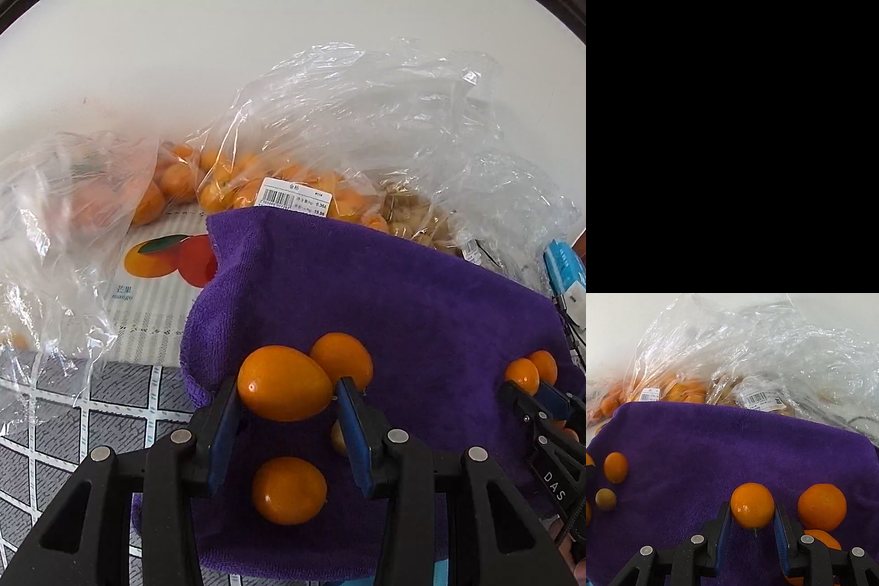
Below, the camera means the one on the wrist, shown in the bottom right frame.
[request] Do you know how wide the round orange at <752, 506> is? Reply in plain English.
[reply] The width of the round orange at <752, 506> is 2.9cm.
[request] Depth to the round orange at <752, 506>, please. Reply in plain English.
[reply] The picture puts the round orange at <752, 506> at a depth of 10.4cm.
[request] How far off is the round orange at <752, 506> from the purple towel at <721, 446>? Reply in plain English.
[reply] The Euclidean distance from the purple towel at <721, 446> to the round orange at <752, 506> measures 9.5cm.
